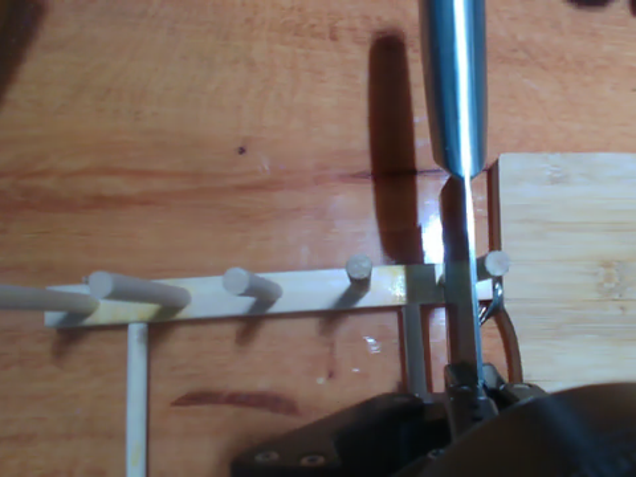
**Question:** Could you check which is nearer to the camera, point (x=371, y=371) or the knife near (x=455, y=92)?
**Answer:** knife near (x=455, y=92)

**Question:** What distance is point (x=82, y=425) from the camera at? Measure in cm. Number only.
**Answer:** 30.5

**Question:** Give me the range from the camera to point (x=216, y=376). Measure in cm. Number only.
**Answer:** 30.5

